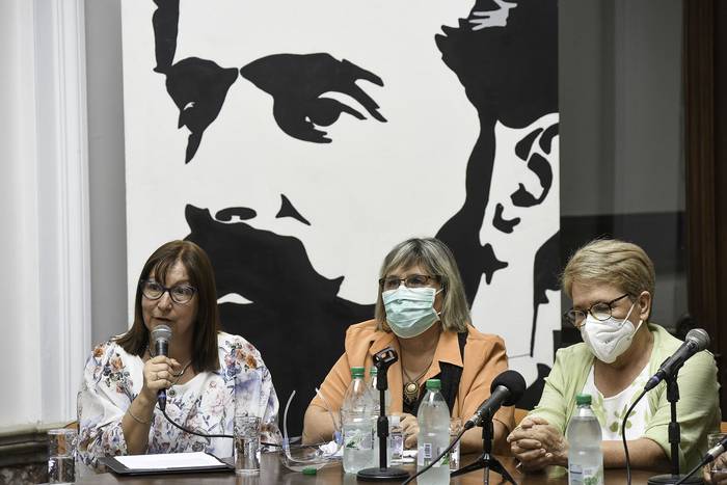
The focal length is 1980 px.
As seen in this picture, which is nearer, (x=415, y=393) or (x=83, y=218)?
(x=415, y=393)

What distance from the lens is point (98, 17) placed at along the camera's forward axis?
328 inches

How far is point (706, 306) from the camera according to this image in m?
10.0

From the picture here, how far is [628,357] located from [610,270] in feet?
0.96

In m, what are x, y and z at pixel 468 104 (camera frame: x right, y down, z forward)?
(0.44, -0.58, 8.32)

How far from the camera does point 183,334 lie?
679 centimetres

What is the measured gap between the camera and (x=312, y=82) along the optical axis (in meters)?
8.22

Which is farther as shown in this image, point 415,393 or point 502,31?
point 502,31

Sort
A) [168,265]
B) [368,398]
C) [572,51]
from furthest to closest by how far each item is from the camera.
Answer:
[572,51] → [168,265] → [368,398]

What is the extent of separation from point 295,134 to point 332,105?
0.20 meters

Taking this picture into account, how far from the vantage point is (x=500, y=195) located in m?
8.32

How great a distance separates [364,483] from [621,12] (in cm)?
565

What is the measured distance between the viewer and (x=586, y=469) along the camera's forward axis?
15.2 ft

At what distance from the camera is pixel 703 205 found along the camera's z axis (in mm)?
10141

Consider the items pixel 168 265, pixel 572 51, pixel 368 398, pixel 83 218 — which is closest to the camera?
pixel 368 398

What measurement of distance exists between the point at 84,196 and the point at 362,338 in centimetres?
161

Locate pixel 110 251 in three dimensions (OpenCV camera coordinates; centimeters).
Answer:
(-107, 4, 837)

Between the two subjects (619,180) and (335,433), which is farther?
(619,180)

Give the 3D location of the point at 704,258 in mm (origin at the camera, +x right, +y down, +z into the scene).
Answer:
(1745, 80, 10148)

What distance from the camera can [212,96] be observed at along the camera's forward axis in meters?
8.13

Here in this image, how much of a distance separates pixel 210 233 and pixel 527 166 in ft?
4.45

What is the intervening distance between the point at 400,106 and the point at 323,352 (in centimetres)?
107

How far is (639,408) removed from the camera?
19.1 ft
